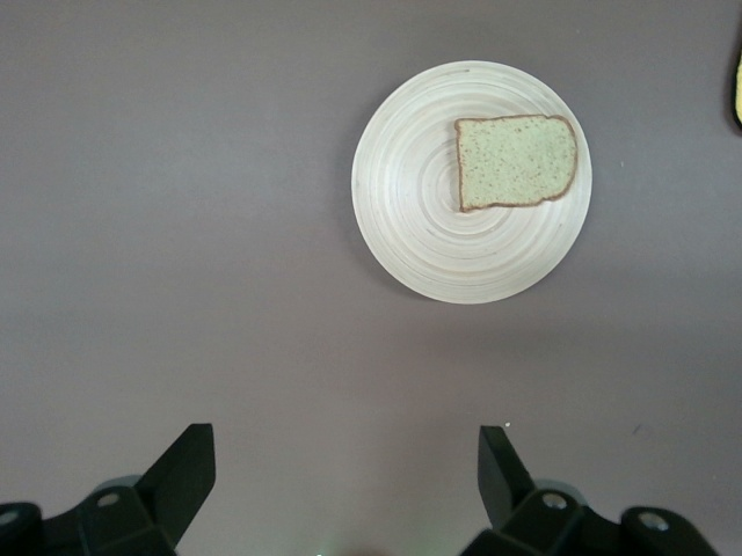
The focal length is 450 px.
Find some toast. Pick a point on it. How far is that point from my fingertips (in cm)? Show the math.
Where the fingertips would meet: at (346, 452), depth ≈ 16.4 cm
Toast: at (515, 162), depth ≈ 56.6 cm
Forward = object depth - fingertip depth = 56.6 - 16.4 = 40.2 cm
Right of the fingertips ≈ 18.8 cm
Down from the fingertips ≈ -21.4 cm
Straight-line distance = sqrt(forward^2 + right^2 + down^2) = sqrt(40.2^2 + 18.8^2 + (-21.4)^2) = 49.3 cm
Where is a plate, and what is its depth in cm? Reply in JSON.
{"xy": [429, 221], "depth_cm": 60.5}
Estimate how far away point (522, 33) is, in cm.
57.9
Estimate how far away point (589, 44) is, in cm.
57.6
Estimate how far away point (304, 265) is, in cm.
63.4
